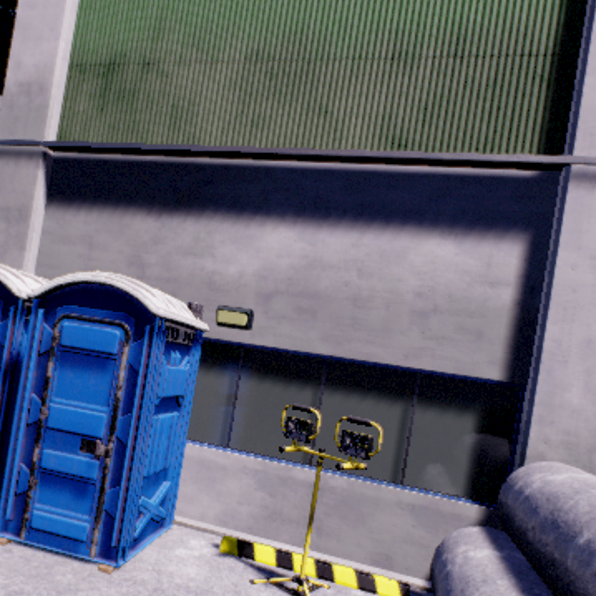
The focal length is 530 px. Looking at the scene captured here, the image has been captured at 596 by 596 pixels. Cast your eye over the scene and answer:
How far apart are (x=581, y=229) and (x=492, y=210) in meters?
0.97

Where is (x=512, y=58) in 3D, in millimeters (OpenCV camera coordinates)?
(2507, -2810, 7151)

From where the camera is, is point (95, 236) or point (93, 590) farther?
point (95, 236)

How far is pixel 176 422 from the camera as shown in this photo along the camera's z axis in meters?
6.22

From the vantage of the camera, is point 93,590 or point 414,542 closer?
point 93,590

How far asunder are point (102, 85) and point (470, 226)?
5748 millimetres

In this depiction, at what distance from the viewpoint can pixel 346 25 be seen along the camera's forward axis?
7.62 m

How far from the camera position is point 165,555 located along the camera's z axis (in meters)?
5.56

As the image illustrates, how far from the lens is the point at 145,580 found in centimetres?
483

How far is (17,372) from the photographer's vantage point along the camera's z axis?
5.79m

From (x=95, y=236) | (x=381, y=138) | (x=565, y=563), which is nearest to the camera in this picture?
(x=565, y=563)

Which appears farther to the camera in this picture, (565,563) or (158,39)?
(158,39)

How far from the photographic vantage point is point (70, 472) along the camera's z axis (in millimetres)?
5054

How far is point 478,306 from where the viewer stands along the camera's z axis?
22.0ft

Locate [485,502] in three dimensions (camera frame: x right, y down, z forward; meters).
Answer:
(2.20, 2.45, 6.39)

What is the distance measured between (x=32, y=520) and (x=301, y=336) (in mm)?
3867

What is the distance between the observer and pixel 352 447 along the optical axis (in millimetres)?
5285

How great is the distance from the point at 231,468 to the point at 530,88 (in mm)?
5952

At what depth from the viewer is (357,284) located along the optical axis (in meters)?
7.01

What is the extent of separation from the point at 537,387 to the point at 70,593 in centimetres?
531

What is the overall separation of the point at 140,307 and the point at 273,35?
4.60 m

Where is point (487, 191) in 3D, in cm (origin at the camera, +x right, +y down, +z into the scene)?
(222, -122, 693)

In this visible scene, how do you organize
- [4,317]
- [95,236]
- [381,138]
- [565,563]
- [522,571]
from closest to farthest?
1. [565,563]
2. [522,571]
3. [4,317]
4. [381,138]
5. [95,236]
